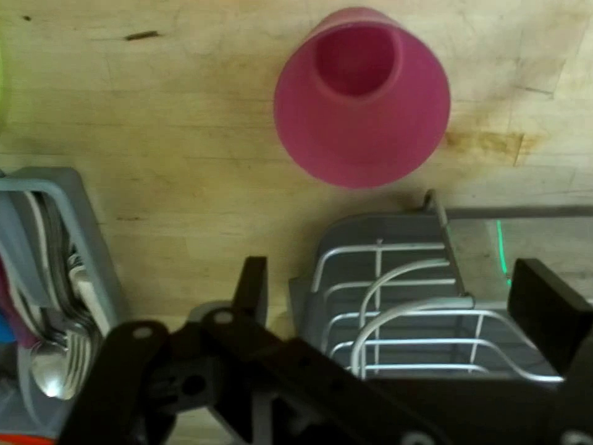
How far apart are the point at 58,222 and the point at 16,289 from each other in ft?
0.317

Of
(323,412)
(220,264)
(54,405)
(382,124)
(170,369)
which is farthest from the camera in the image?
(54,405)

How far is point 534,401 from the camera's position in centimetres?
8.7

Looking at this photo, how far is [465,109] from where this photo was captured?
0.906ft

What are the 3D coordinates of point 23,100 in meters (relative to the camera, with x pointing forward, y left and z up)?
(0.297, 0.177, 0.079)

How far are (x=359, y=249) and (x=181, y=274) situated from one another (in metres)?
0.167

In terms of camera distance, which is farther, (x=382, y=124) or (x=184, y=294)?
(x=184, y=294)

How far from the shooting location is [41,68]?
28.3 cm

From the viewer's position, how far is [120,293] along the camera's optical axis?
1.260ft

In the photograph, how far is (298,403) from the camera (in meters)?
0.082

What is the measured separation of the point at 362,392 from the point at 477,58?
23.4cm

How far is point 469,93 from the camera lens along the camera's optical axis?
27.0 cm

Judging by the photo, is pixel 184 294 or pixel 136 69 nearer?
pixel 136 69

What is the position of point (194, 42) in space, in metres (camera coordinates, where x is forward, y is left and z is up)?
(0.266, 0.060, 0.105)

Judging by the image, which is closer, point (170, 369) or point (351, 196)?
point (170, 369)

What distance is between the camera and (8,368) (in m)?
0.453

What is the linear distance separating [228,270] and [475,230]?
0.196 m

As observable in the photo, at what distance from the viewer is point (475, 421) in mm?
83

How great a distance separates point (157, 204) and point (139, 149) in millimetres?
46

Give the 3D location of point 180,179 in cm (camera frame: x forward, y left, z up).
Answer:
(32.4, 8.2, 3.1)

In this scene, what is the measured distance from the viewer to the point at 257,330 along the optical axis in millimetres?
110

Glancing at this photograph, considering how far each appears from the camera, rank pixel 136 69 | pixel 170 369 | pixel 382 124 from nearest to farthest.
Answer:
pixel 170 369, pixel 382 124, pixel 136 69

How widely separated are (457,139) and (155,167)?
0.204 metres
